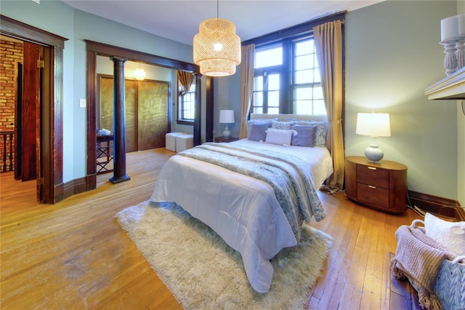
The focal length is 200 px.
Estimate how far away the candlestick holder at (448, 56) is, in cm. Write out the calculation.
Endpoints: (447, 40), (453, 73)
True span ≈ 24.3 cm
Span in the image = √((453 - 447)² + (73 - 40)²) = 34 px
Depth = focal length × true span / span in the image = 200 × 24.3 / 34 = 142.9 cm
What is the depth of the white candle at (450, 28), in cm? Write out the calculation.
Endpoints: (449, 16), (449, 40)
True span ≈ 16.6 cm
Span in the image = 40 - 16 = 24 px
Depth = focal length × true span / span in the image = 200 × 16.6 / 24 = 138.3 cm
